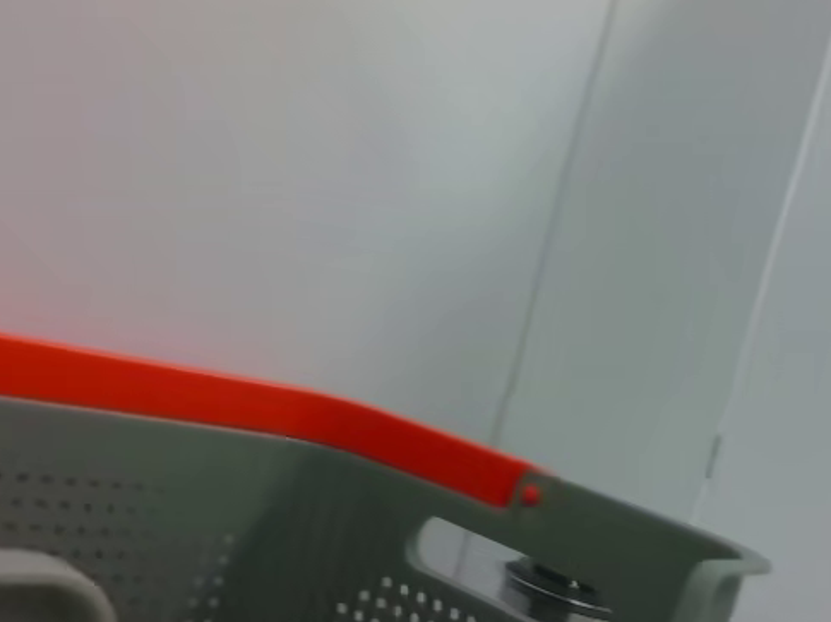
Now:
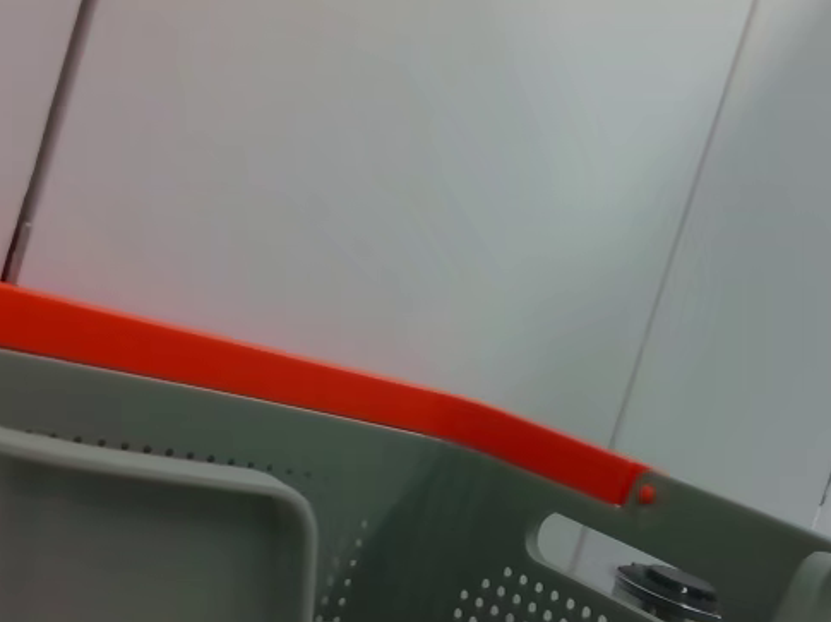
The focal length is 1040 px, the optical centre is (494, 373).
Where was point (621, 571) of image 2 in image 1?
[508, 567]
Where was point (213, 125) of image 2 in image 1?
[32, 107]
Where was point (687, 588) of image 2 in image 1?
[577, 582]
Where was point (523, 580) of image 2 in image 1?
[404, 589]
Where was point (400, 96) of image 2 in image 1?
[250, 72]
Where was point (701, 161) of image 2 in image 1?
[578, 139]
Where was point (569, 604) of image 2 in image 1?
[453, 613]
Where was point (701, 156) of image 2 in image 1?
[578, 134]
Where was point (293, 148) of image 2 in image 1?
[129, 130]
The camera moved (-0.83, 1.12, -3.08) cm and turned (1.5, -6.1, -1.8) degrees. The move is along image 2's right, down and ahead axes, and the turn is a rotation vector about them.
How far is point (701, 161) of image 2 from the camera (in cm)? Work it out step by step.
Match in image 1: (578, 139)
Lens distortion: small
With the camera's turn undone = (578, 139) rotated by (-1.5, 6.1, 1.8) degrees = (697, 169)
Shift in y = 169 − 161 = 8 px, too small to triangulate
Depth ≈ 70.2 cm
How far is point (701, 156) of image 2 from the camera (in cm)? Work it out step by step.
Match in image 1: (578, 134)
Lens distortion: small
With the camera's turn undone = (578, 134) rotated by (-1.5, 6.1, 1.8) degrees = (697, 164)
Shift in y = 164 − 156 = 8 px, too small to triangulate
Depth ≈ 70.0 cm
